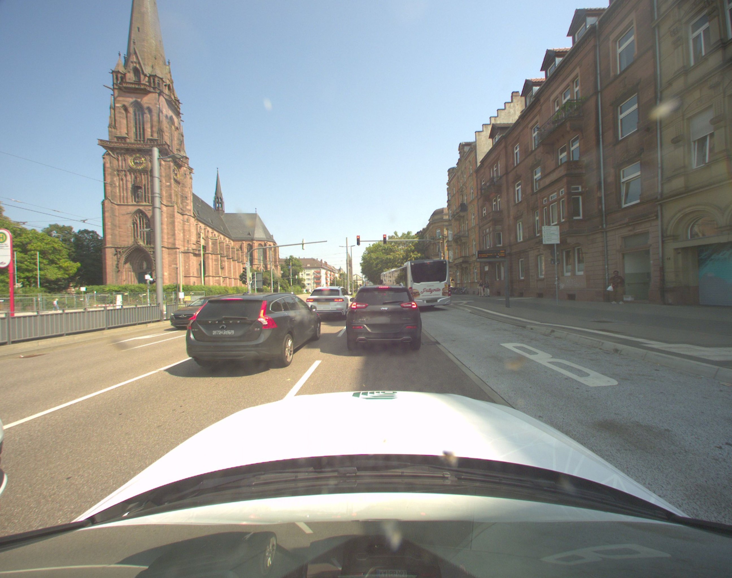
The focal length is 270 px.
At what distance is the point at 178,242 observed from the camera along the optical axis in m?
63.4

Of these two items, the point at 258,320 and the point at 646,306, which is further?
the point at 646,306

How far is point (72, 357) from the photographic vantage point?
7.32 metres

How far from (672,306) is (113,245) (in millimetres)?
78700

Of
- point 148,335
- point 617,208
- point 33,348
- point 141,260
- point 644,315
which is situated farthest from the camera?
point 141,260

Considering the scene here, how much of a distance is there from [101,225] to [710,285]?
83.2 meters

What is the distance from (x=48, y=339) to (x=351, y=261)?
154 ft

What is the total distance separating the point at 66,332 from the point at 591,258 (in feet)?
82.9

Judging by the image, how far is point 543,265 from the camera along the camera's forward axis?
74.9 ft

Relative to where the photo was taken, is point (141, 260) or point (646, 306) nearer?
point (646, 306)

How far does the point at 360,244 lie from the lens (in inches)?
928

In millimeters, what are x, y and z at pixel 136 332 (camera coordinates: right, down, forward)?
(-9997, 1892, 11674)

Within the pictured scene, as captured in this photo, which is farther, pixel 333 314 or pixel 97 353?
pixel 333 314

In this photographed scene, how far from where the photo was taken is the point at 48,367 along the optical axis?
619 centimetres

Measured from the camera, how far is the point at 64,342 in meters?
9.27

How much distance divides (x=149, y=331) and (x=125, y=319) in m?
1.00

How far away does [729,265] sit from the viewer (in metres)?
11.0

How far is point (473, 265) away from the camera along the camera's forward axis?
1473 inches

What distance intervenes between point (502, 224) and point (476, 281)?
997 centimetres

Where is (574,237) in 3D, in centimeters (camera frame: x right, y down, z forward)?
(1248, -304, 1682)

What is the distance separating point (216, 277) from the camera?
69.4 metres

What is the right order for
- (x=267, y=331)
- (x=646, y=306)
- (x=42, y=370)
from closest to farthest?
(x=267, y=331)
(x=42, y=370)
(x=646, y=306)

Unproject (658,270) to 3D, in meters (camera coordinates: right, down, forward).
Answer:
(13.61, -0.80, 12.99)
